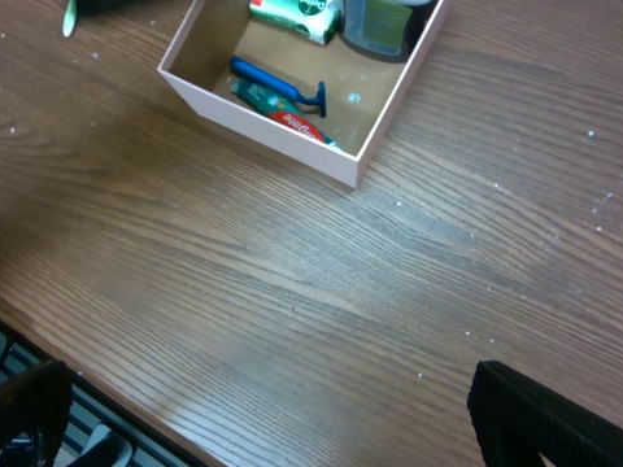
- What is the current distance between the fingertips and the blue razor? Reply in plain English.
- The blue razor lies roughly 389 mm from the fingertips.
